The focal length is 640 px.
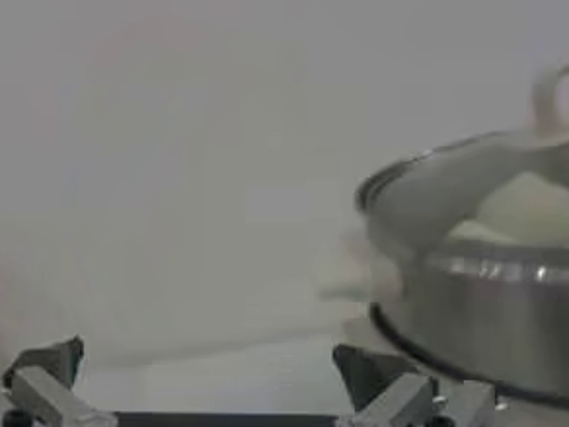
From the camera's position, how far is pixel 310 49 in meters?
0.663

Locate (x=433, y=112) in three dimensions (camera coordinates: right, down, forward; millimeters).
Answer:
(148, -104, 681)

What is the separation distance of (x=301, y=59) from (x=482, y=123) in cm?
19.5

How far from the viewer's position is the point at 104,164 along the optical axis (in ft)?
2.239

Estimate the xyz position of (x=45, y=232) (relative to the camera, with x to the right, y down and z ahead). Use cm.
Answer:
(-27.1, 2.2, 69.7)

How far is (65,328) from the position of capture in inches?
28.45

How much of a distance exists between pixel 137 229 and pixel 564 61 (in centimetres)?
46.7

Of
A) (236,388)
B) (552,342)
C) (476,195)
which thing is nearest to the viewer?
(552,342)

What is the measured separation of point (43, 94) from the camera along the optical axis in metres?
0.663

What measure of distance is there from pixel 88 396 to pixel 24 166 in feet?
0.857

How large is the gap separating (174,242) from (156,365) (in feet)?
0.459

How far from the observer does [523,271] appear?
0.932ft

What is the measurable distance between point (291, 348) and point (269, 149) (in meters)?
0.214

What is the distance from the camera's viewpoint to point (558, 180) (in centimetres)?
49.9

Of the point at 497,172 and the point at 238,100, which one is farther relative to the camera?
the point at 238,100

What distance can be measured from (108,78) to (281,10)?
19.4 centimetres

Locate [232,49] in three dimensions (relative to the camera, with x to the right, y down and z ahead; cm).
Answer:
(-5.5, -16.9, 66.0)

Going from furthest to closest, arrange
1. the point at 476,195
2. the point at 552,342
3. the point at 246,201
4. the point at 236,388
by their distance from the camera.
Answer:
the point at 246,201 > the point at 236,388 > the point at 476,195 > the point at 552,342

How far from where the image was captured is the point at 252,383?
2.132 ft

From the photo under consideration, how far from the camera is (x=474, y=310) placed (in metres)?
0.308

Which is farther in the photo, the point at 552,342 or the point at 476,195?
the point at 476,195

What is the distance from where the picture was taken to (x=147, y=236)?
70.2 centimetres

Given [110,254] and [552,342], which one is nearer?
[552,342]
